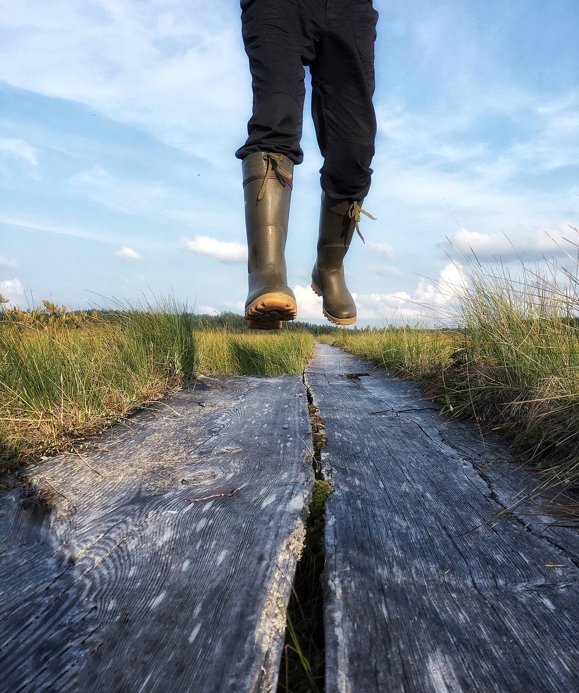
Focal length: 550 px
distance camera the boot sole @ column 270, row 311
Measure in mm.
1132mm.

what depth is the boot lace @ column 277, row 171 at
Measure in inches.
46.1in.

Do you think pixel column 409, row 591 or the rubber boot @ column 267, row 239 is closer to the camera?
Pixel column 409, row 591.

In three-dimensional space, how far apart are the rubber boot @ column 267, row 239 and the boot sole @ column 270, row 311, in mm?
165mm.

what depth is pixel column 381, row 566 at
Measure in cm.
56.2cm.

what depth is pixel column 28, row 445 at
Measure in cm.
90.8cm.

